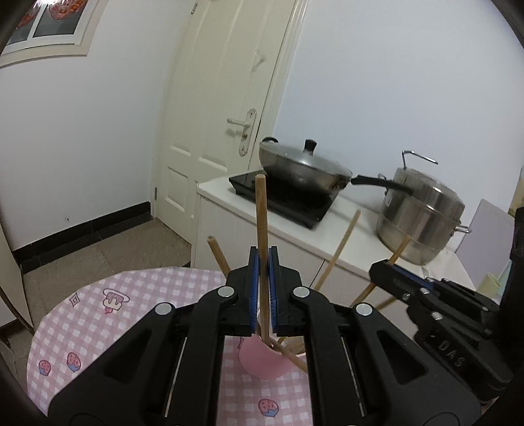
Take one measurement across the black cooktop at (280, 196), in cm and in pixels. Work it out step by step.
True size ≈ 27.7 cm
Edge pixels: (228, 179), (325, 212)
Size in the image = √((325 − 228)² + (212 − 179)²) = 102 px
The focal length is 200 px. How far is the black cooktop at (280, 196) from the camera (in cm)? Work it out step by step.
Distance from the camera = focal length × true size ÷ size in the image = 200 × 27.7 ÷ 102 = 54.3 cm
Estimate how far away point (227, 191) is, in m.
0.584
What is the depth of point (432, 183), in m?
0.412
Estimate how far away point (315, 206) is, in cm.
54.7
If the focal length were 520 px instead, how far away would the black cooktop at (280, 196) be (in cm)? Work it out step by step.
Distance from the camera = focal length × true size ÷ size in the image = 520 × 27.7 ÷ 102 = 141.2 cm
